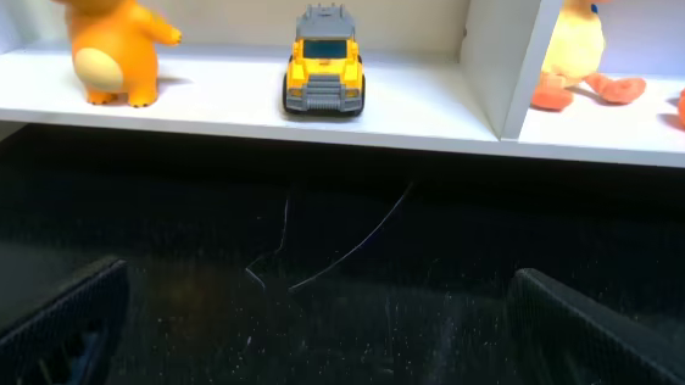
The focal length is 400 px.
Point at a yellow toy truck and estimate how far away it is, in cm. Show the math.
Location: (323, 87)
Edge pixels: (290, 58), (361, 61)
Size in the image = √((361 - 290)² + (61 - 58)²) = 71 px
Physical size ≈ 5.2 cm
Distance from the camera = focal length × physical size / size in the image = 400 × 5.2 / 71 = 29.3 cm
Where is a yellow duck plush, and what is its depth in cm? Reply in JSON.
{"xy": [572, 60], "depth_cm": 32.1}
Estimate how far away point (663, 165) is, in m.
0.270
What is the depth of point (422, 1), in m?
0.416
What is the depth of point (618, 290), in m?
0.277
